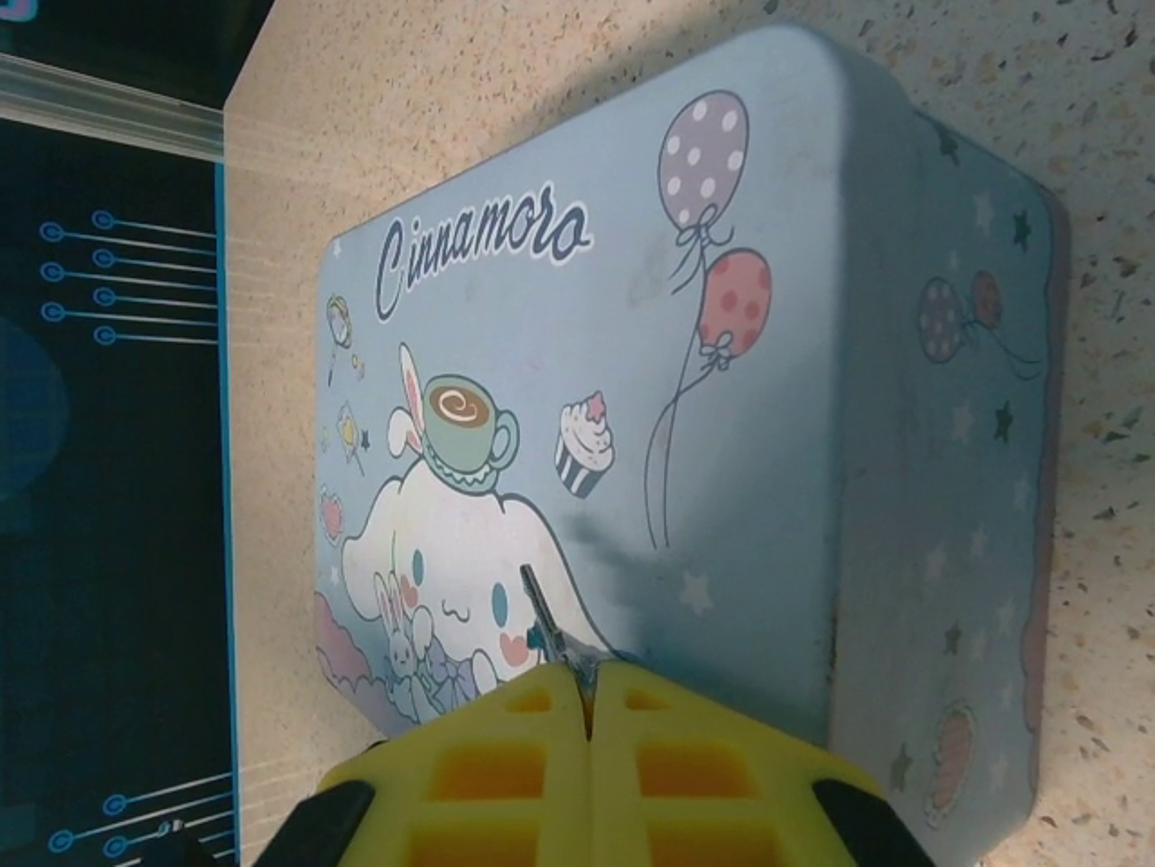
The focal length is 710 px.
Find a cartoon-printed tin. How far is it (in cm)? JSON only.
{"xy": [708, 360], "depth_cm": 8.7}
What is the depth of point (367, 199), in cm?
37.8
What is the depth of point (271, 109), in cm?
52.6
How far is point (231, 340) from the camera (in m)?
0.634
